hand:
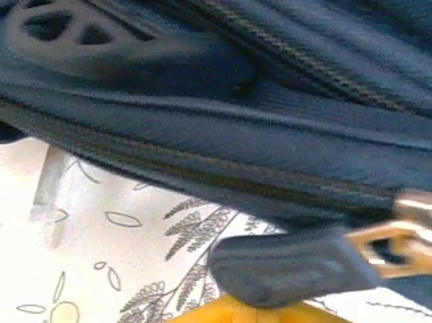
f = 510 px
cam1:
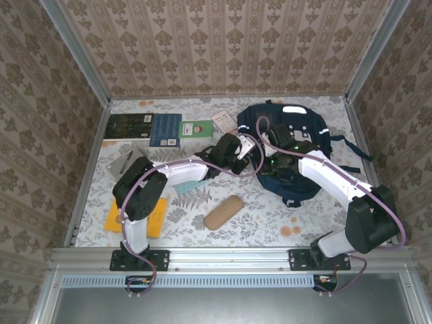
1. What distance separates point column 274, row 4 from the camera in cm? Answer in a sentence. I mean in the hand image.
Point column 274, row 4 sits about 7.4 centimeters away.
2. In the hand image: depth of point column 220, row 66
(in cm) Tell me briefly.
Roughly 7.9 centimeters from the viewpoint.
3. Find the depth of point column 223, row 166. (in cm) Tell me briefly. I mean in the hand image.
Estimated at 6.9 centimeters.
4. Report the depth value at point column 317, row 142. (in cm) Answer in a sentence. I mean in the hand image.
Its depth is about 6.3 centimeters.
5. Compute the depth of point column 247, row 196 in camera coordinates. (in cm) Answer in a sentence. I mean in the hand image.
That's 6.9 centimeters.
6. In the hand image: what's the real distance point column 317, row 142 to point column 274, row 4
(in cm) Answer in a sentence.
I get 2.4 centimeters.
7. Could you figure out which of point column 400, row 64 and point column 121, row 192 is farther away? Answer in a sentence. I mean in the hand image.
That would be point column 121, row 192.
